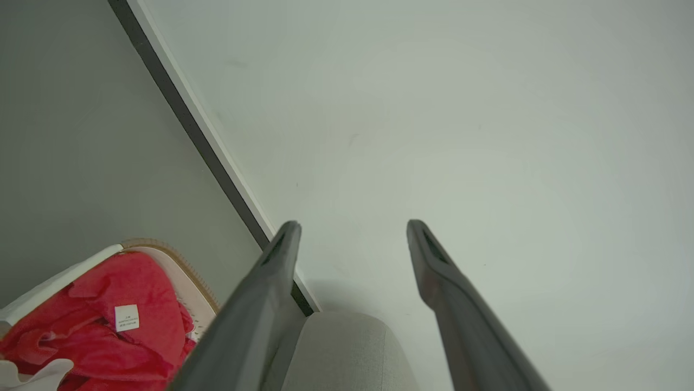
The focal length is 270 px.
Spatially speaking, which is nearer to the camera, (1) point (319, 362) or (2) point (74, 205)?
(2) point (74, 205)

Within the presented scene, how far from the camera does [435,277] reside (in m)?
0.080

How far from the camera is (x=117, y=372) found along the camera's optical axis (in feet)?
1.023

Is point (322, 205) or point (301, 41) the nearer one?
point (301, 41)

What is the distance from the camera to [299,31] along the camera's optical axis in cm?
46.7

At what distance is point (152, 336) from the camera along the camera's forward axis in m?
0.350

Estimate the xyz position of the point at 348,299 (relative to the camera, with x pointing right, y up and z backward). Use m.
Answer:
(0.007, -0.292, -0.836)

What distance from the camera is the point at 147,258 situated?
1.156 feet

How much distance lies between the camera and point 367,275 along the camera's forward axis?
0.767m

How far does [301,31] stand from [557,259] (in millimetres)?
760

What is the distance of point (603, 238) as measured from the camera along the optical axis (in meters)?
0.577

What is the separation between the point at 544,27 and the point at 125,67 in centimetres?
75.9

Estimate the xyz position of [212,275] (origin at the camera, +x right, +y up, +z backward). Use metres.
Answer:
(-0.309, -0.157, -0.602)

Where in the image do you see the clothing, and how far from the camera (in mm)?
[108,326], 318 mm

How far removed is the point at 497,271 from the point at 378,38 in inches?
24.25

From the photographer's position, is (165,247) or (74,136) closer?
(165,247)

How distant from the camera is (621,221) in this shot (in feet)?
1.795

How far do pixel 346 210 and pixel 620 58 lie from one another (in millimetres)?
577
